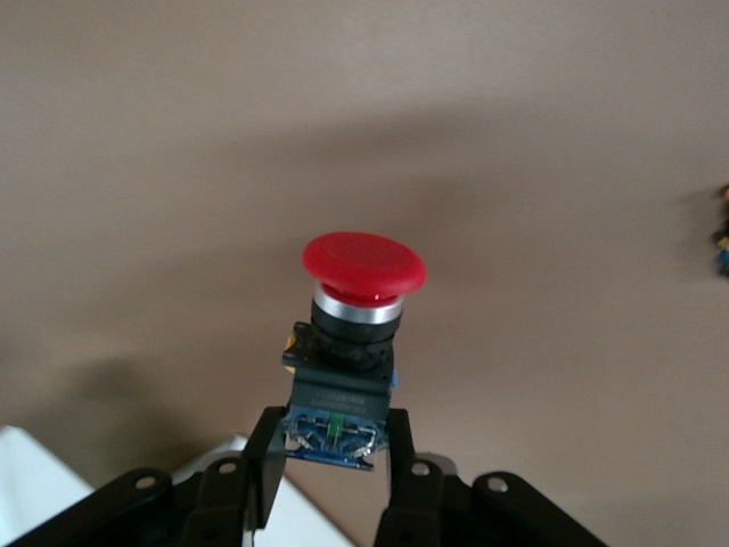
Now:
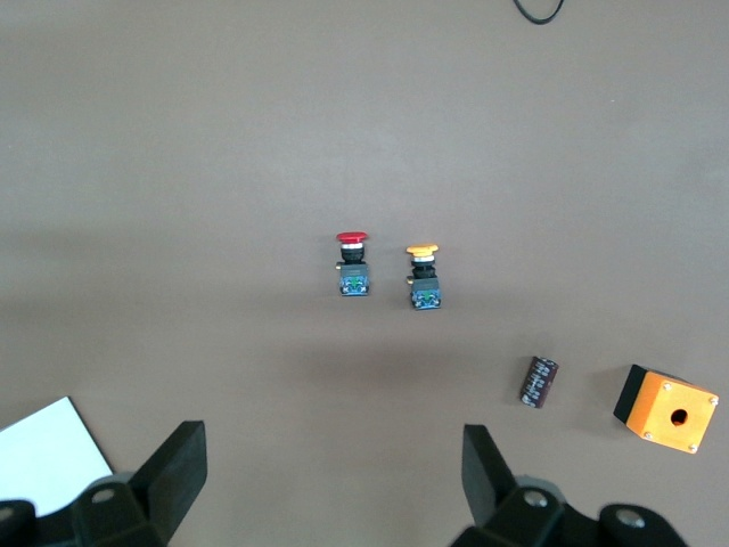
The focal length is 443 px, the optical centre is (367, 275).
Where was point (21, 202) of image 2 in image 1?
[114, 206]
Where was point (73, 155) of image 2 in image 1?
[168, 123]
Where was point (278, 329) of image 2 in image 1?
[507, 330]
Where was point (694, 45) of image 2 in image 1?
out of view
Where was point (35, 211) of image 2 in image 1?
[137, 216]
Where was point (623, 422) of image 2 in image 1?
out of view
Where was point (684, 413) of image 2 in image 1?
out of view
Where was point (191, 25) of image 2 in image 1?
out of view
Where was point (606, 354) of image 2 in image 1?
out of view
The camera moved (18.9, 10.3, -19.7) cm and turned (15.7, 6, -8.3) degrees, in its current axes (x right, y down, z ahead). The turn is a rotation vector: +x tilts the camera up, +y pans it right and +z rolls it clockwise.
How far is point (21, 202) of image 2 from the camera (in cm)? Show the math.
Match in image 1: (114, 206)
Lens distortion: small
Without the rotation = (114, 206) rotated by (-15.7, -6, 8.3) degrees = (58, 286)
Disparity in y = 286 - 202 = 84 px
Pixels from centre = 286 - 275 = 11 px
Depth = (focal length × move down - pixels from centre × move ahead) / disparity = (443 × 10.3 - 11 × (-19.7)) / 84 = (4562.9 - (-216.7)) / 84 = 4779.6 / 84 = 56.9 cm
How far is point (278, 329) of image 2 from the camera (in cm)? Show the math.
Match in image 1: (507, 330)
Lens distortion: small
Without the rotation = (507, 330) rotated by (-15.7, -6, 8.3) degrees = (448, 475)
Disparity in x = 448 - 278 = 170 px
Pixels from centre = 448 - 367 = 81 px
Depth = (focal length × move right - pixels from centre × move ahead) / disparity = (443 × 18.9 - 81 × (-19.7)) / 170 = (8372.7 - (-1595.7)) / 170 = 9968.4 / 170 = 58.6 cm
